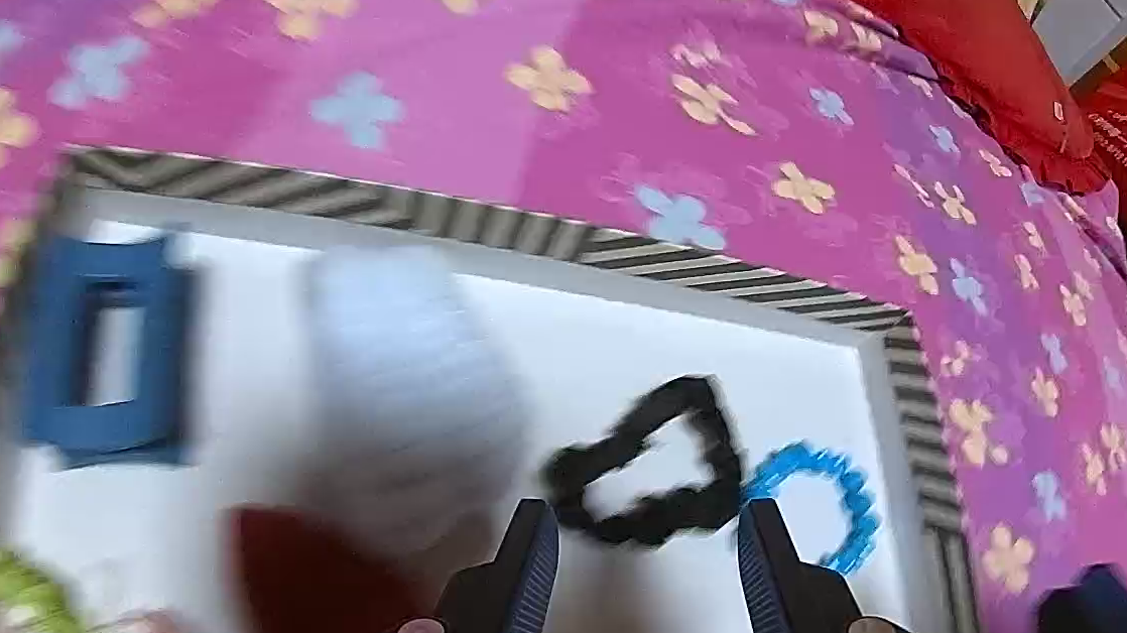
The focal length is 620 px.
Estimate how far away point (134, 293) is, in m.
0.125
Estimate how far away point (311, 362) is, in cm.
16.7
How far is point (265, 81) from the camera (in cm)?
20.0
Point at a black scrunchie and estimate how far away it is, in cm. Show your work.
Position in the image: (663, 515)
Opposite edges: (624, 415), (665, 540)
Span in the image = √((665 − 624)² + (540 − 415)²) = 132 px
True span ≈ 4.2 cm
Distance = focal length × true span ÷ span in the image = 620 × 4.2 ÷ 132 = 19.7 cm
